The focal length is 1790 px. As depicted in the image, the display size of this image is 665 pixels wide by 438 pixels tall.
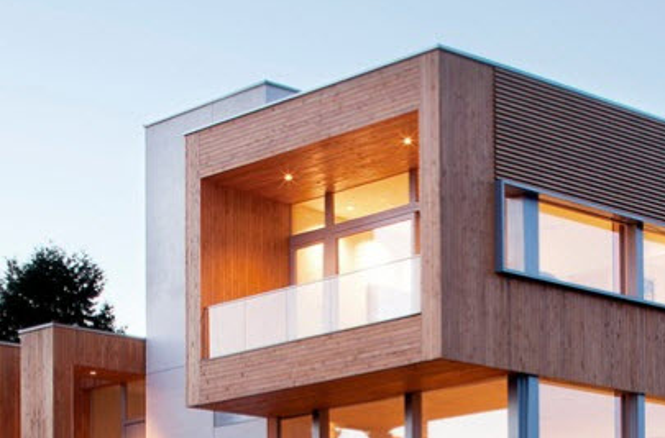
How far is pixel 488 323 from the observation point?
2149 cm

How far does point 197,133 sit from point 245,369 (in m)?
3.67

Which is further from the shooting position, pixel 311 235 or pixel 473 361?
pixel 311 235

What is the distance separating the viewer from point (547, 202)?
22.7 m

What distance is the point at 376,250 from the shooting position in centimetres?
2538

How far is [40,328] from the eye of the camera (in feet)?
91.6

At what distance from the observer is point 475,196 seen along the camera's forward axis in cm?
2163

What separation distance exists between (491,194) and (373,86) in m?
2.12

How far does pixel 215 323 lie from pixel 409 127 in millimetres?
4066

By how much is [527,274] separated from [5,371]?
10246 millimetres

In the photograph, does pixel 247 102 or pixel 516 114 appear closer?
pixel 516 114

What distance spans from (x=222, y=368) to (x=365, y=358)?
282 cm

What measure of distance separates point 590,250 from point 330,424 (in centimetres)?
425

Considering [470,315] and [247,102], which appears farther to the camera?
[247,102]

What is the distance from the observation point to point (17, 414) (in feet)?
94.3

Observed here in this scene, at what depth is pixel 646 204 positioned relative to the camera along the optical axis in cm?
2383

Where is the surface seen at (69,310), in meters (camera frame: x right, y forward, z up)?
(-7.49, 51.44, -2.62)

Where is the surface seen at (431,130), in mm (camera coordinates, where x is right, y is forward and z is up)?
(1185, 21459, 1066)

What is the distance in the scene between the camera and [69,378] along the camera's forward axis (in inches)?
1082

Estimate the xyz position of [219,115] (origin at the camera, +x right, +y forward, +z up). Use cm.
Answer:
(-179, 2836, 164)

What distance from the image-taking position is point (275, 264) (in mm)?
26204
